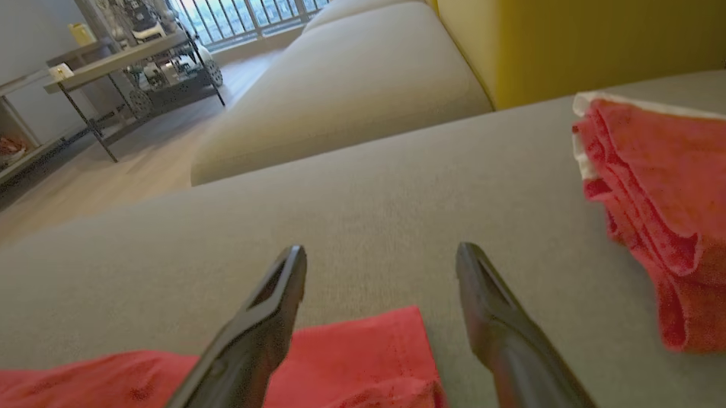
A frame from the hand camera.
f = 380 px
<question>Which of the surface at x=550, y=119 or the surface at x=247, y=66 is the shorter distance from the camera? Tell me briefly.</question>
<answer>I'd say the surface at x=550, y=119.</answer>
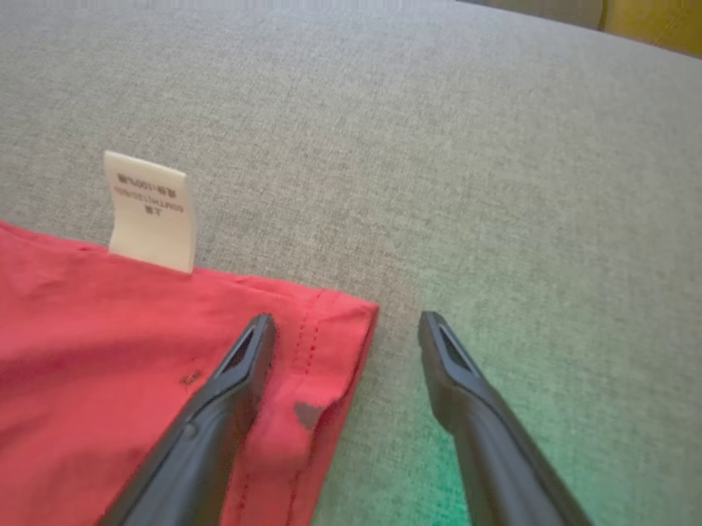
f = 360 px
<question>Which of the surface at x=48, y=198 or the surface at x=284, y=82 is the shorter distance from the camera? Tell me briefly.</question>
<answer>I'd say the surface at x=48, y=198.</answer>
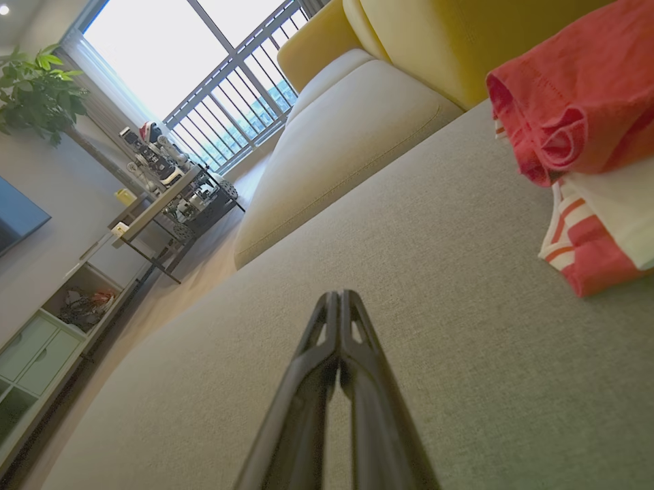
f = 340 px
<question>Which of the surface at x=338, y=266 or the surface at x=583, y=225 is the shorter distance from the camera? Tell me briefly.</question>
<answer>I'd say the surface at x=583, y=225.</answer>
